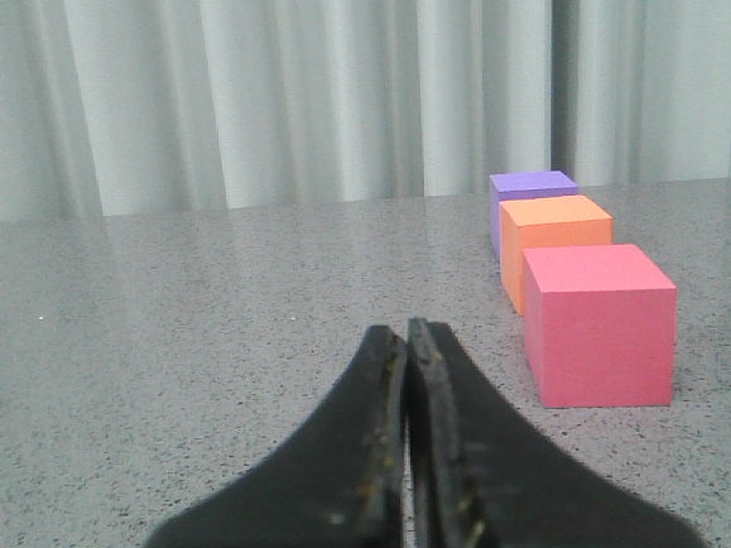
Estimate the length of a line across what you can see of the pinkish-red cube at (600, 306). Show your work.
True size ≈ 8.2 cm
Edges: (599, 246), (602, 406)
Apparent size = √((602 − 599)² + (406 − 246)²) = 160 px
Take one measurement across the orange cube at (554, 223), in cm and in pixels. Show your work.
True size ≈ 7.4 cm
Edges: (502, 266), (587, 197)
Apparent size = √((587 − 502)² + (266 − 197)²) = 109 px
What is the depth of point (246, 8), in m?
0.67
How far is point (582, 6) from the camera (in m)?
0.66
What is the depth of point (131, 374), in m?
0.36
